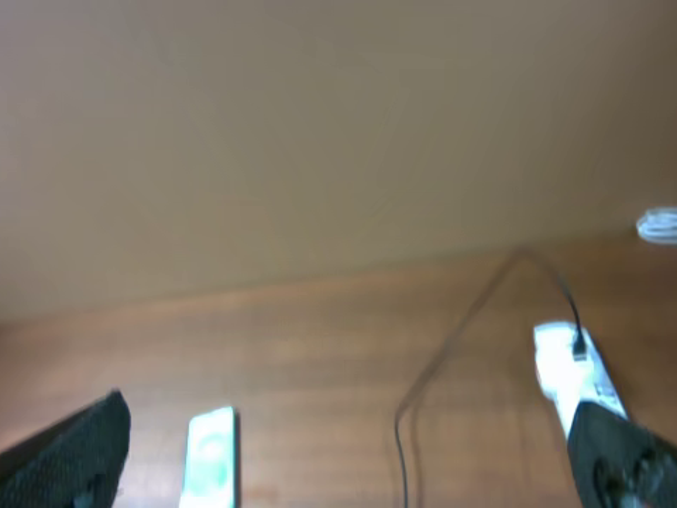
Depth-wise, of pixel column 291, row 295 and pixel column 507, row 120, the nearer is pixel column 507, row 120.
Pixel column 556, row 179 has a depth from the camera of 0.675 m.
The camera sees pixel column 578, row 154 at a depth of 0.645 m.
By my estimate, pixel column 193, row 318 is 0.833 m from the camera.
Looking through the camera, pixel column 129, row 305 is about 0.912 m away.
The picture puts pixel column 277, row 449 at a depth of 0.589 m.
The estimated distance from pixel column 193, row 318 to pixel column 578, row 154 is 0.686 m.
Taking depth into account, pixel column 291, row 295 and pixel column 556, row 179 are 0.468 m apart.
